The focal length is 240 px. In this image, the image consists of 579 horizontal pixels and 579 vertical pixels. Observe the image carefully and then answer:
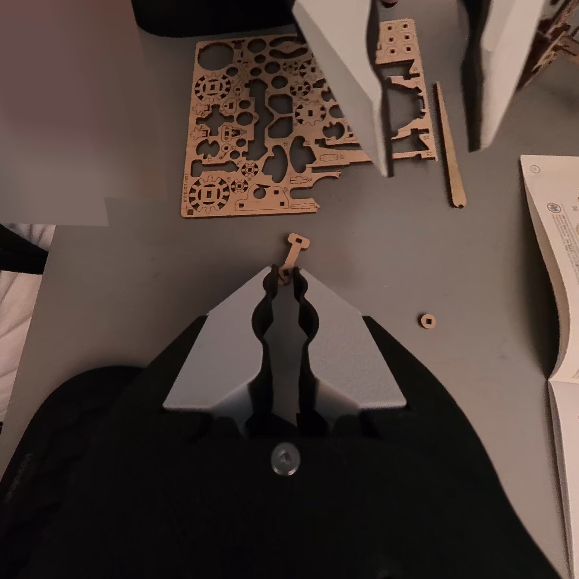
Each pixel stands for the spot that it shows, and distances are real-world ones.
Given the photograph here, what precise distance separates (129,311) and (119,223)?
6.8 centimetres

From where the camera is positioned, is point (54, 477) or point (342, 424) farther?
point (54, 477)

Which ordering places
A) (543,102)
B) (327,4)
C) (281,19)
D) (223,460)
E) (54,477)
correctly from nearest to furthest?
1. (223,460)
2. (327,4)
3. (54,477)
4. (543,102)
5. (281,19)

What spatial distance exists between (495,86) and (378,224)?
0.317 ft

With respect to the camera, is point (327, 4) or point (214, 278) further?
point (214, 278)

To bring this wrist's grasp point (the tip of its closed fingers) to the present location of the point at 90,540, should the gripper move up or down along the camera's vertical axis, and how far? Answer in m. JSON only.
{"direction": "down", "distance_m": 0.055}

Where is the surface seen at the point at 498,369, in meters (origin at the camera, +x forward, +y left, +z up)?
(0.143, -0.123, -0.047)

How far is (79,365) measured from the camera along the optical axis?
159 millimetres

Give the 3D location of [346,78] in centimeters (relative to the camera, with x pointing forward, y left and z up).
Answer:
(8.3, -1.9, 7.2)

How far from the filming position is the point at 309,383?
0.236ft

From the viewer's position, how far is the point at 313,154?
0.597 feet

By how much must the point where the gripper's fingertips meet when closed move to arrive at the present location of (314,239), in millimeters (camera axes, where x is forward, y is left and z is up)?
(15, -19, 21)

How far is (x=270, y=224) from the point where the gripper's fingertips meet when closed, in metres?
0.04

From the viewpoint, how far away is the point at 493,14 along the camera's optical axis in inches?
2.58

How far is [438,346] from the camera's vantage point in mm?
148

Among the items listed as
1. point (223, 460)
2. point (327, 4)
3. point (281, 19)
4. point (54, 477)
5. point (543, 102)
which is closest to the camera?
point (223, 460)

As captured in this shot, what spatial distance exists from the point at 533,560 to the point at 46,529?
0.20 meters

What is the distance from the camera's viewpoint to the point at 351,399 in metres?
0.07

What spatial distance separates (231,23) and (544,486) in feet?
1.28

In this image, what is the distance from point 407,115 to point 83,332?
0.916 feet

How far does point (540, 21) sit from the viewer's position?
0.15 m

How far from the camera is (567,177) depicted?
0.534 feet

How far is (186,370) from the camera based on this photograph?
7.3 cm

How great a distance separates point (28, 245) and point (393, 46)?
0.31 metres

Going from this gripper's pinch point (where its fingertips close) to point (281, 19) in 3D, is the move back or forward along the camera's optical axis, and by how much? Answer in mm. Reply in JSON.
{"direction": "forward", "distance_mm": 54}

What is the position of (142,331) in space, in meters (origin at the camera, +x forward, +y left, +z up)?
(0.161, 0.097, -0.028)

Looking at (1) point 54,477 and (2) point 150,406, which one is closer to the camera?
(2) point 150,406
